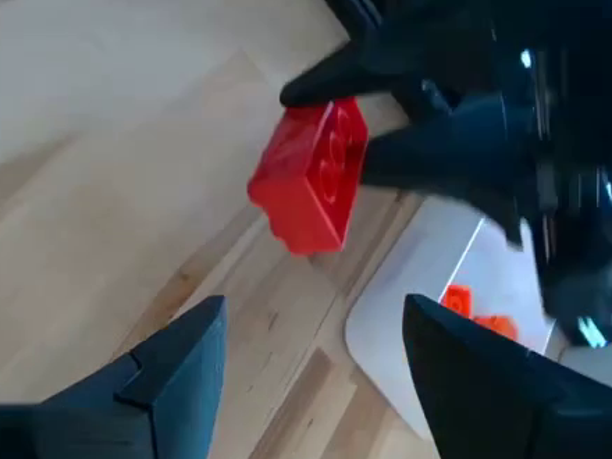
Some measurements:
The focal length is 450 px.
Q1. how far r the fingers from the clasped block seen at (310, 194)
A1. About 2.1 inches.

